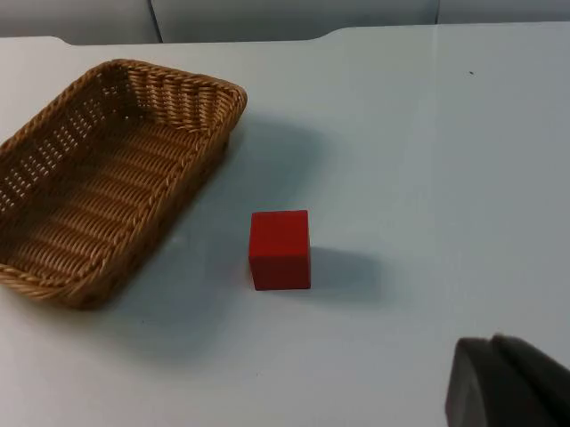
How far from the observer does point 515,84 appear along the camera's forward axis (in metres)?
0.64

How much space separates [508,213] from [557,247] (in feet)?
0.17

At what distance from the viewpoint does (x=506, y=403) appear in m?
0.09

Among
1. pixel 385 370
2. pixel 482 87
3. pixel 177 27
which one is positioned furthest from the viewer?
pixel 177 27

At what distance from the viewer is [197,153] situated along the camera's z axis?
521mm

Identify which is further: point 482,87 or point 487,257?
point 482,87

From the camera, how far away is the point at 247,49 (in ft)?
2.45

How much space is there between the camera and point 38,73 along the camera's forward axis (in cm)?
75.0

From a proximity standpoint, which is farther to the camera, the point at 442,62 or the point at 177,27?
the point at 177,27

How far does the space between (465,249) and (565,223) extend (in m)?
0.10

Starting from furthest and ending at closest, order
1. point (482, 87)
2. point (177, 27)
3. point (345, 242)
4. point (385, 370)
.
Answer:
point (177, 27) → point (482, 87) → point (345, 242) → point (385, 370)

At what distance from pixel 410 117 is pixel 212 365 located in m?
0.36

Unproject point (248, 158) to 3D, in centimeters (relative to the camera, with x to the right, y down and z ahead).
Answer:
(-4.0, -7.8, 59.7)

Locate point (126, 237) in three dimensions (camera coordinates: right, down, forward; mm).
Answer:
(-131, 7, 454)

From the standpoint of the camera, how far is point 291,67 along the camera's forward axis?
709 mm

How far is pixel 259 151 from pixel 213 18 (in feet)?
1.03

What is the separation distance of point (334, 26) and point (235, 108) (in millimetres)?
319

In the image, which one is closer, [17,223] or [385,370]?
[385,370]

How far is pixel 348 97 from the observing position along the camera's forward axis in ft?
2.15

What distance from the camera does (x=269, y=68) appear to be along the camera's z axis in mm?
712

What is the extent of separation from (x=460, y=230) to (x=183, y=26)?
1.787ft

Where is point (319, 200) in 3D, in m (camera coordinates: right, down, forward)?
(0.036, -0.029, 0.545)

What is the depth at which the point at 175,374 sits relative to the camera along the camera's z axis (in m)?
0.43
